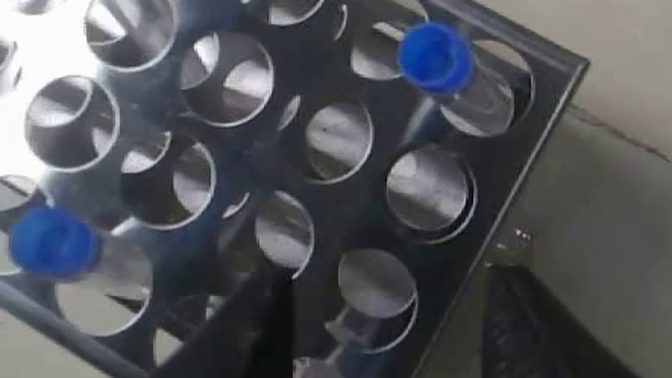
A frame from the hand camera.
Estimate the camera's range to the blue cap @ (434, 55). -> Approx. 13.2 cm.
open gripper how much for the blue cap @ (434, 55)? -> Approx. 1.4 cm.
